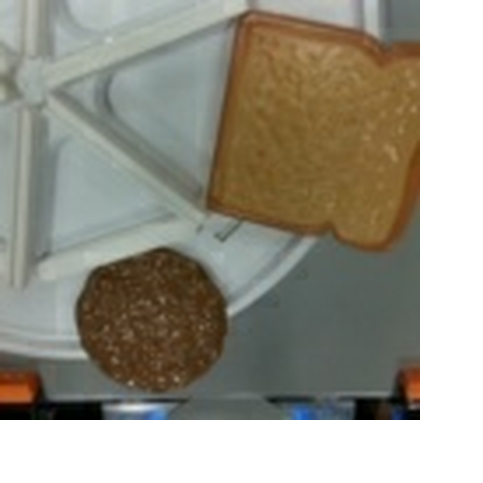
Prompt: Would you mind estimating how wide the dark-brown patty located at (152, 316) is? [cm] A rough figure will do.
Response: 7 centimetres

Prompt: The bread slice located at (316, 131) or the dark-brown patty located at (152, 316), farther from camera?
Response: The dark-brown patty

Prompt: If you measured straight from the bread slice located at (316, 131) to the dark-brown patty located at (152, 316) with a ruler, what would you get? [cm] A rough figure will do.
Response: 12 centimetres

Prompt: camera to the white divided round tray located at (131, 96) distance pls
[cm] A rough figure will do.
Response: 22 centimetres

